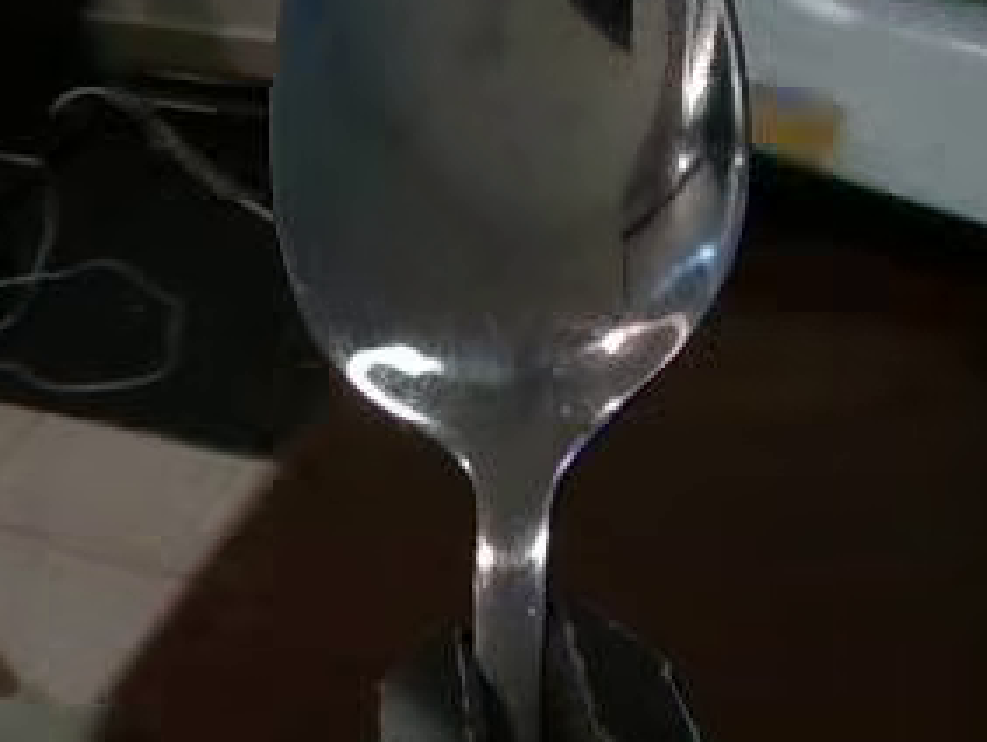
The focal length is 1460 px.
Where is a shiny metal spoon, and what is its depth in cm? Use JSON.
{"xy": [512, 110], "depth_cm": 11.7}
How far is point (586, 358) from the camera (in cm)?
11.7
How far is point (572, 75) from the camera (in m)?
0.116
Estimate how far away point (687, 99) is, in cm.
11.6
